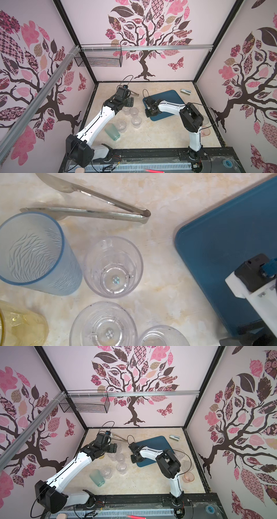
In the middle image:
How far is pixel x=253, y=255 from where the picture was taken?
Answer: 0.356 meters.
What's the camera's distance to pixel x=271, y=321?
Answer: 0.198 meters.
Which is farther out, pixel x=107, y=203 or pixel x=190, y=336?
Answer: Pixel x=107, y=203.
